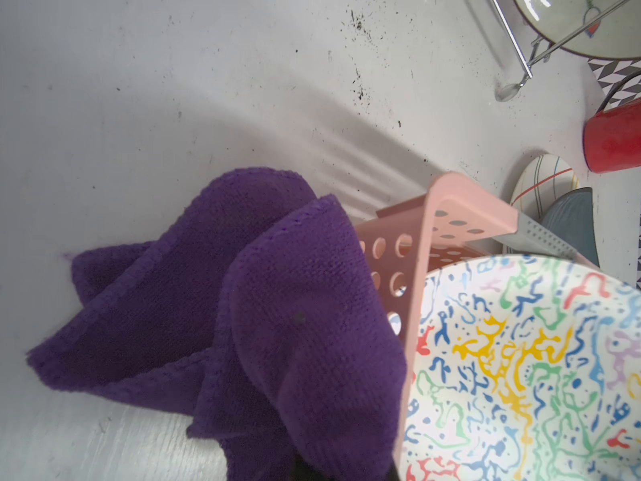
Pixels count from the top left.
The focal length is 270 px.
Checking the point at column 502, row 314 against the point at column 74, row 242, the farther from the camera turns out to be the point at column 502, row 314.
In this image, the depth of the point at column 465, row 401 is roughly 181 millimetres.
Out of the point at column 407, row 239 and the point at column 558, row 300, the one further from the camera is the point at column 558, row 300.
